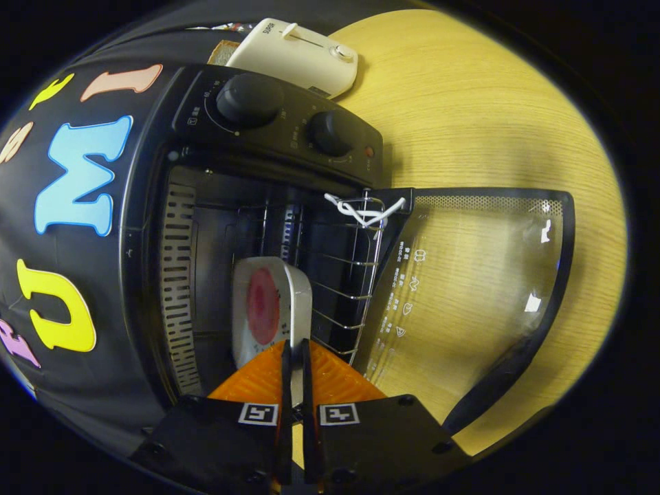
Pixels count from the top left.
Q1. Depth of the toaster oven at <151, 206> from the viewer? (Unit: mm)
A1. The depth is 85 millimeters.

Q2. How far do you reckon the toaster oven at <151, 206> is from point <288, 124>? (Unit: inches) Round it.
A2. 4 inches

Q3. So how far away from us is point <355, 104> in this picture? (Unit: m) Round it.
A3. 0.23 meters.

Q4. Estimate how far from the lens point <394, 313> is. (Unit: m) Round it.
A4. Depth: 0.19 meters.

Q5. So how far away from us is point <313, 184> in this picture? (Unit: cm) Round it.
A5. Depth: 15 centimeters.

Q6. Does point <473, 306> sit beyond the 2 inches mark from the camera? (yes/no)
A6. Yes

